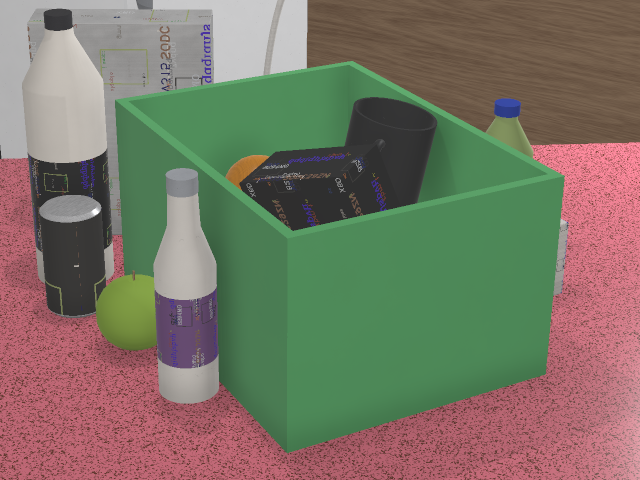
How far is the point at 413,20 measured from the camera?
4.476 m

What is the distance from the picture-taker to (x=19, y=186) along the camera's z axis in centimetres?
181.8

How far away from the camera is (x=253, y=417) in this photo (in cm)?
131.4

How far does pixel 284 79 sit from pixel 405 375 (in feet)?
1.411

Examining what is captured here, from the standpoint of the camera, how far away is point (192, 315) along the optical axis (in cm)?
129.4

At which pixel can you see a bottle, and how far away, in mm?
[186,298], 1285 mm

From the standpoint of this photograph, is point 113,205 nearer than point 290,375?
No

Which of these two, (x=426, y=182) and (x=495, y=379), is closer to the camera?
(x=495, y=379)

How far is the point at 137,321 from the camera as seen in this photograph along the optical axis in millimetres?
1384

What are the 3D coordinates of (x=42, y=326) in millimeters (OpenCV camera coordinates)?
(-300, 94, 1472)

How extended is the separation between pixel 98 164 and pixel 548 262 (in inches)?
20.17

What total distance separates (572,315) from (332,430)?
0.367 metres

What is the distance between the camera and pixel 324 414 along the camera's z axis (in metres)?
1.264

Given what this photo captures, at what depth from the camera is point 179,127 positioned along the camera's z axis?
1520mm

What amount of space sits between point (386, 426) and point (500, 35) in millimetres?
3169

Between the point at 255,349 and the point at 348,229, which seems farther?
the point at 255,349

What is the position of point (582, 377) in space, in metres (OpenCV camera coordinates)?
(0.268, 0.140, 1.389)

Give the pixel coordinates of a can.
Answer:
(72, 254)

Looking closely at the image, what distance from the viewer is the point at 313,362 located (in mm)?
1233
